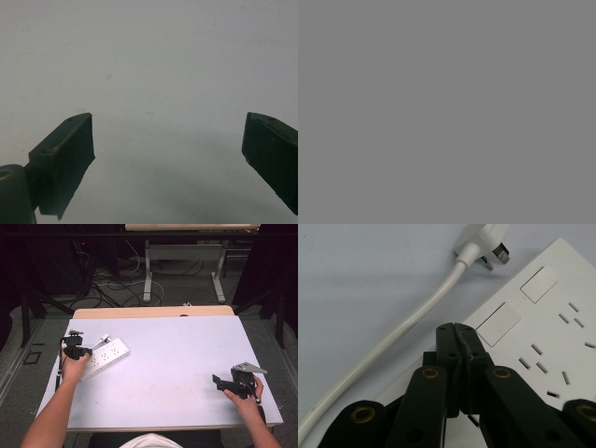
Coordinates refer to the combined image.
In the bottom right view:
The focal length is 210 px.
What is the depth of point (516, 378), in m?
0.07
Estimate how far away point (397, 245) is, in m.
0.16
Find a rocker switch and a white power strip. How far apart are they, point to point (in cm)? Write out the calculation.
Rocker switch: at (499, 324), depth ≈ 12.5 cm
White power strip: at (561, 325), depth ≈ 13.3 cm
Difference across the image ≈ 4.2 cm
Depth difference = 13.3 - 12.5 = 0.8 cm
Straight-line distance = √(difference across the image² + depth difference²) = √(4.2² + 0.8²) = 4.3 cm
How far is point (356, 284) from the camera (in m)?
0.14
